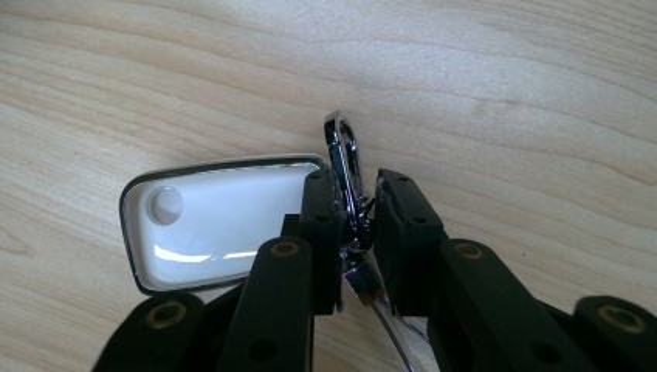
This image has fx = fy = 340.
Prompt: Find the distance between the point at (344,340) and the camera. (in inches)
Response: 4.9

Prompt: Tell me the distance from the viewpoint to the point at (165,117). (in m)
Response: 0.121

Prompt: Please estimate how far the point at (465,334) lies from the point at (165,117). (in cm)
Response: 11.6

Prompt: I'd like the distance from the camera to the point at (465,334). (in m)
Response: 0.062

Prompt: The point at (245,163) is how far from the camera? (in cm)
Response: 10.5

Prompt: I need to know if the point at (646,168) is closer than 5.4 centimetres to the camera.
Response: No.

